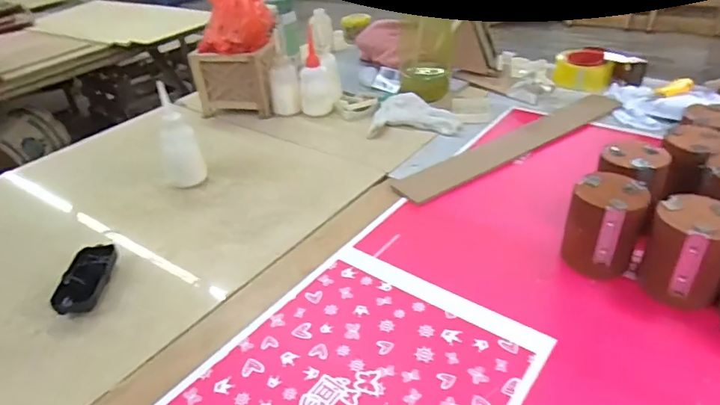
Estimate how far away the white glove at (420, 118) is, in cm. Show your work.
Opposite edges: (369, 127), (462, 123)
Real span ≈ 17.7 cm
Span in pixels = sqrt((462 - 369)^2 + (127 - 123)^2) = 93 px
Focal length ≈ 500 px
Depth = focal length * real span / span in pixels = 500 * 17.7 / 93 = 95.2 cm
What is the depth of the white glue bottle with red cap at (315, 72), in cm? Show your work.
Opposite edges: (309, 26), (318, 117)
Real span ≈ 18.2 cm
Span in pixels = sqrt((318 - 309)^2 + (117 - 26)^2) = 91 px
Depth = focal length * real span / span in pixels = 500 * 18.2 / 91 = 100.0 cm
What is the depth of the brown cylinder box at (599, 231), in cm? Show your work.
Opposite edges: (618, 174), (587, 276)
Real span ≈ 12.6 cm
Span in pixels = sqrt((618 - 587)^2 + (276 - 174)^2) = 107 px
Depth = focal length * real span / span in pixels = 500 * 12.6 / 107 = 58.9 cm
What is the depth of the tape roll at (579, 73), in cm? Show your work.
Opposite edges: (553, 70), (613, 70)
Real span ≈ 12.5 cm
Span in pixels = 613 - 553 = 60 px
Depth = focal length * real span / span in pixels = 500 * 12.5 / 60 = 104.2 cm
